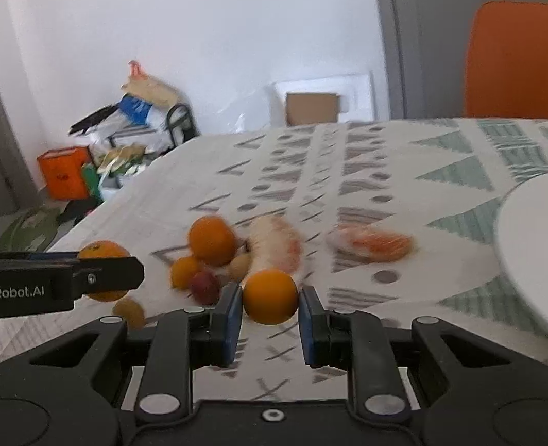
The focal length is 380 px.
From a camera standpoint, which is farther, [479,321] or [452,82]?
[452,82]

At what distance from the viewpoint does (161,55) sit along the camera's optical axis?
5.884 feet

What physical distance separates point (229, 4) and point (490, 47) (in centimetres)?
134.9

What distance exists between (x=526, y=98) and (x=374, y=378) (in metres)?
0.74

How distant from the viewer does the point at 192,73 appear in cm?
181.1

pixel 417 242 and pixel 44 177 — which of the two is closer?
pixel 417 242

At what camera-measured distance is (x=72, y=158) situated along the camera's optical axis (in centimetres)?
213.6

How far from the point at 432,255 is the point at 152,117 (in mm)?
1717

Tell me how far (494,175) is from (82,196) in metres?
2.43

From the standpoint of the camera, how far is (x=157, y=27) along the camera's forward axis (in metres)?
1.71

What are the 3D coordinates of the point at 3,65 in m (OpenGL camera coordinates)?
(-1.810, 1.017, -1.938)

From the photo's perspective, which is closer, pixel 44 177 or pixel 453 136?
pixel 453 136

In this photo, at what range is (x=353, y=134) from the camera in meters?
0.49

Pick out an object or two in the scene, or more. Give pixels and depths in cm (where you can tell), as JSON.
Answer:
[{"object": "peeled segment", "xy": [371, 244], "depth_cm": 27.4}, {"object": "small tangerine", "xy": [270, 295], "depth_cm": 12.4}, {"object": "yellowish fruit", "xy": [130, 312]}, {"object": "peeled pomelo wedge", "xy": [276, 245], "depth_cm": 27.5}, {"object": "dark red fruit", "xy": [204, 286], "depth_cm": 26.9}]

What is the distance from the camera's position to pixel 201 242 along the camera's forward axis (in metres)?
0.29

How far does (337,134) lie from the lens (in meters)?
0.49

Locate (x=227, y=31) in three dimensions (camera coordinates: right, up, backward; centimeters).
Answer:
(-22.0, 89.8, -164.5)

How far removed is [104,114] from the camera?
1881 millimetres
